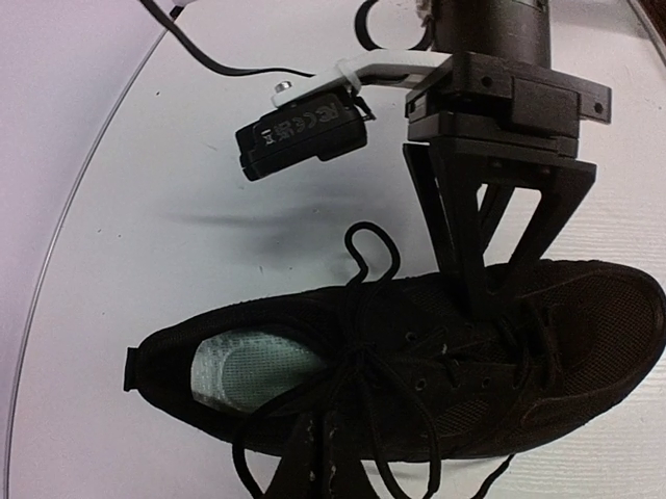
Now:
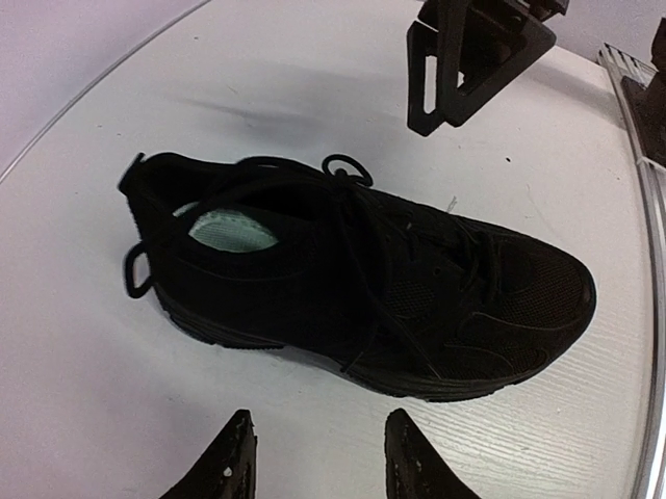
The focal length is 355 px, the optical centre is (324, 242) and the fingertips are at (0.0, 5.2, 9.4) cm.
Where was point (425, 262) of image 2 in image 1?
[470, 381]
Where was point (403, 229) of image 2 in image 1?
[438, 358]
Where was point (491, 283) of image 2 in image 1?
[549, 365]
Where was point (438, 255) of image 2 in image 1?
[483, 364]
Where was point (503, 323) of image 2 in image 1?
[570, 398]
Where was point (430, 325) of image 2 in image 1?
[488, 434]
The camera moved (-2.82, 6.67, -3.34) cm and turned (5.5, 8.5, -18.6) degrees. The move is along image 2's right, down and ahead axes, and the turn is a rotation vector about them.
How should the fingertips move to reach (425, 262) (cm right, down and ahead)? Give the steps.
Same point in image 1: (470, 381)
Lens distortion: too large to triangulate
Depth by eye ≈ 15.1 cm
Right of the camera = (x − centre x) × depth ÷ focal length = (425 − 324) × 15.1 ÷ 355 = 4.3 cm
Down from the camera = (y − centre y) × depth ÷ focal length = (262 − 242) × 15.1 ÷ 355 = 0.9 cm
Offset = (right, down, depth) − fingertips = (4.3, 0.9, 15.1) − (0.0, 5.2, 9.4) = (4.3, -4.3, 5.7) cm
Is that point where the fingertips would close? no
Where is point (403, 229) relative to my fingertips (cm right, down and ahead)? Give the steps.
Same point in image 1: (438, 358)
Lens distortion: small
Corrected for the turn = (438, 358) rotated by (-5.5, -8.5, 18.6) degrees = (338, 415)
Shift in y = 415 − 229 = 186 px
Pixels from centre = 415 − 242 = 173 px
Depth = (focal length × move down − pixels from centre × move ahead) ÷ shift = (355 × 6.67 − 173 × (-3.34)) ÷ 186 = (2367.85 − (-577.82)) ÷ 186 = 2945.67 ÷ 186 = 15.8 cm
Right of the camera = (x − centre x) × depth ÷ focal length = (403 − 324) × 15.8 ÷ 355 = 3.5 cm
Down from the camera = (y − centre y) × depth ÷ focal length = (229 − 242) × 15.8 ÷ 355 = -0.6 cm
Offset = (right, down, depth) − fingertips = (3.5, -0.6, 15.8) − (0.0, 5.2, 9.4) = (3.5, -5.8, 6.4) cm
Is that point where the fingertips would close? no
